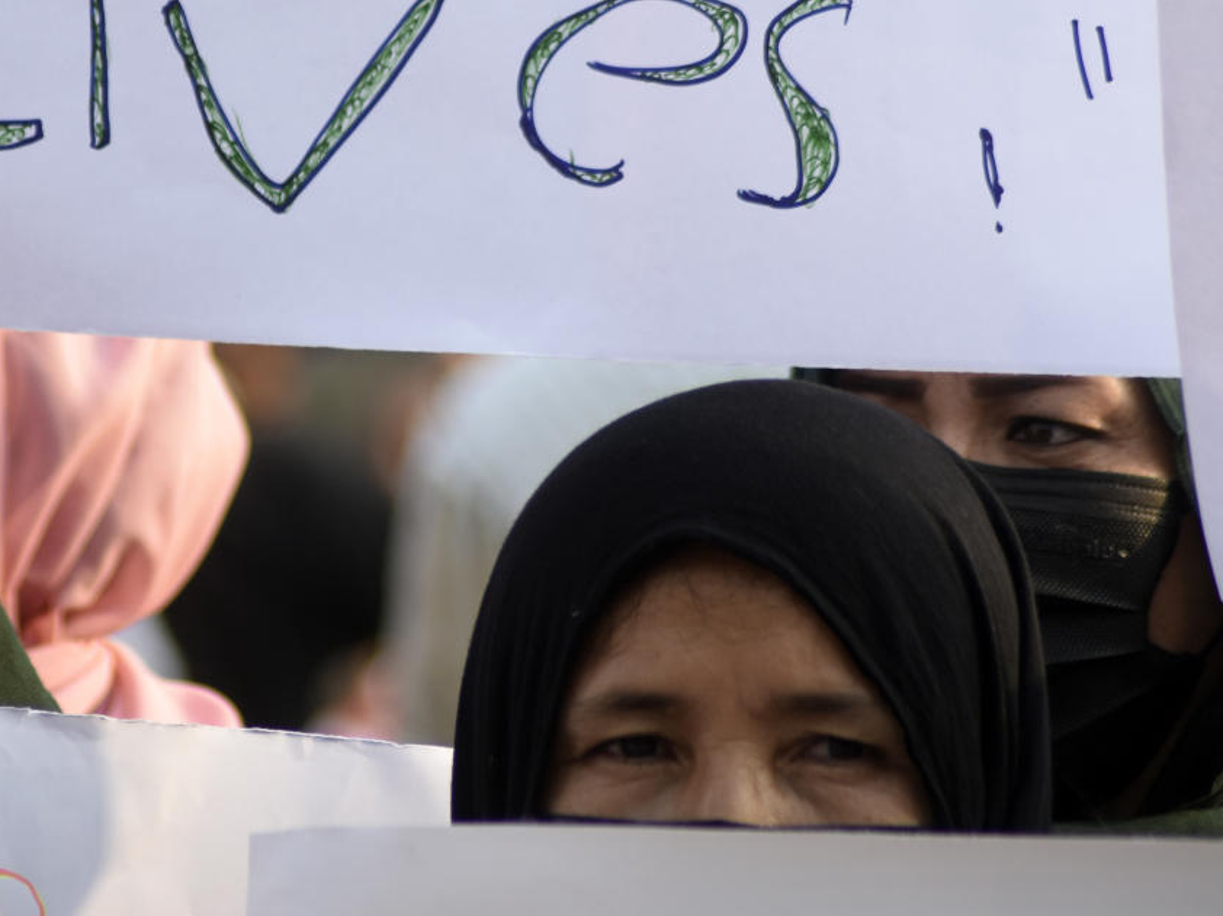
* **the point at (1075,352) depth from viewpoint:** 4.0 feet
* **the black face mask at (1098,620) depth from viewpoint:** 4.9 feet
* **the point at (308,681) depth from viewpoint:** 7.8 feet
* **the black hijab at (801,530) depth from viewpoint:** 4.2 feet
